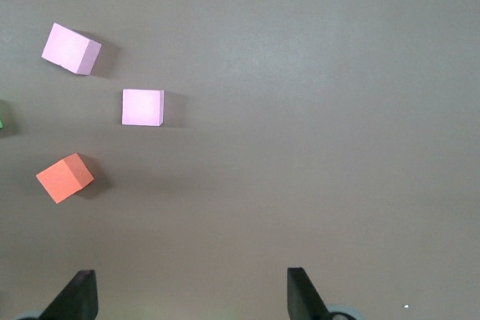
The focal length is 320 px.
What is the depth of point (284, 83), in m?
0.59
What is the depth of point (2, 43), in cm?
57.8
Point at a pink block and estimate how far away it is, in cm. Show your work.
Position in the image: (72, 51)
Endpoints: (63, 67), (78, 33)
Span in the image = √((78 − 63)² + (67 − 33)²) = 37 px
True span ≈ 6.0 cm
Depth = focal length × true span ÷ span in the image = 320 × 6.0 ÷ 37 = 51.9 cm
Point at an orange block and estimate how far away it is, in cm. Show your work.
Position in the image: (68, 176)
Endpoints: (46, 189), (84, 166)
Span in the image = √((84 − 46)² + (189 − 166)²) = 44 px
True span ≈ 7.6 cm
Depth = focal length × true span ÷ span in the image = 320 × 7.6 ÷ 44 = 55.3 cm
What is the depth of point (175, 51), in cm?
58.2
